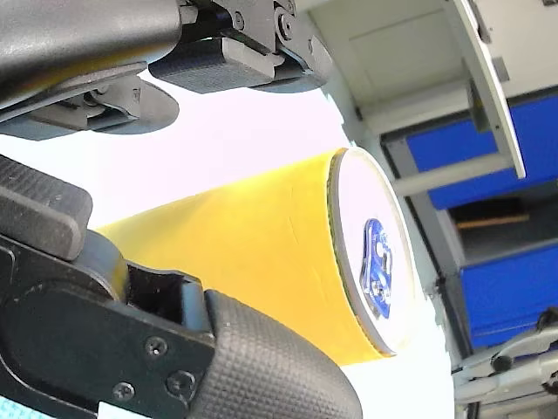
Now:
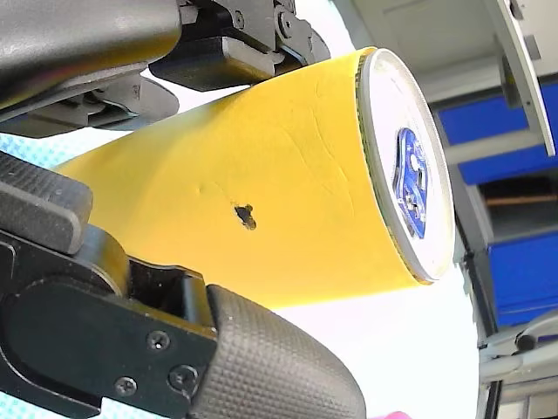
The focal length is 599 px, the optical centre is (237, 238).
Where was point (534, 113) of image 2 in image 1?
[503, 136]
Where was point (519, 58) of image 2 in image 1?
[487, 81]
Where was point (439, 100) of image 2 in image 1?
[409, 126]
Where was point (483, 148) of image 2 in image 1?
[452, 174]
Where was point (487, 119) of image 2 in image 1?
[456, 143]
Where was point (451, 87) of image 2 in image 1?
[419, 113]
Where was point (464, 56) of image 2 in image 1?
[431, 81]
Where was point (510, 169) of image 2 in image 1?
[480, 192]
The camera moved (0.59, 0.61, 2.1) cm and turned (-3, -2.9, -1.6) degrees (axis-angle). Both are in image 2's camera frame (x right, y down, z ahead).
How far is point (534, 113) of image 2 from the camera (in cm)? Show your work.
Same point in image 1: (503, 136)
Lens distortion: too large to triangulate
Estimated depth ≈ 164.3 cm
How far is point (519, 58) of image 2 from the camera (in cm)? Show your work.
Same point in image 1: (487, 81)
Lens distortion: too large to triangulate
Estimated depth ≈ 150.9 cm
